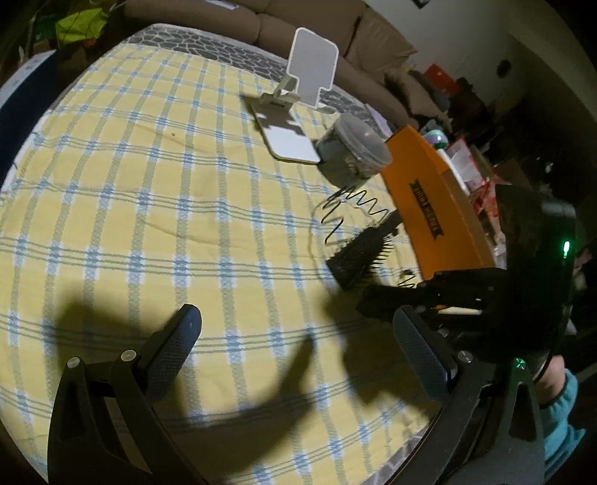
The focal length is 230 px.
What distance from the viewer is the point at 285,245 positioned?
179 millimetres

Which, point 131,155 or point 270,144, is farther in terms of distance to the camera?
point 270,144

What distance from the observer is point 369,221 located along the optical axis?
0.27 m

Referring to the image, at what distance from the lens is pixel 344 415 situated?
13.5 centimetres

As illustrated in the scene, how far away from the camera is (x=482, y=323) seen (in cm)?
10.5

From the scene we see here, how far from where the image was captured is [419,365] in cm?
7.3

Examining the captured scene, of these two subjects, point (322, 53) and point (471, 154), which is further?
point (471, 154)

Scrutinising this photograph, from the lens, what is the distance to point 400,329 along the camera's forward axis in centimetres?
9.7

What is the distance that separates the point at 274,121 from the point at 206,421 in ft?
0.94

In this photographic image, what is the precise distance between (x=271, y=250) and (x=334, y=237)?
0.07 metres

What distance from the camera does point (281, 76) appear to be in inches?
14.03

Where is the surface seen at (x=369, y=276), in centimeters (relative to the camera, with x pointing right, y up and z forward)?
(7.3, -3.6, 22.1)

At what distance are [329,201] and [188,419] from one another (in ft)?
0.73

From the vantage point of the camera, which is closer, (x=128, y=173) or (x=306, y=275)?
(x=128, y=173)

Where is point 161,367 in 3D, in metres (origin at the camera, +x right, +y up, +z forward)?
(-0.049, -0.046, 0.064)

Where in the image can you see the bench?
(149, 187)

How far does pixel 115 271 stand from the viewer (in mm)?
100

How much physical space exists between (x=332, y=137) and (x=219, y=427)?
0.28 m
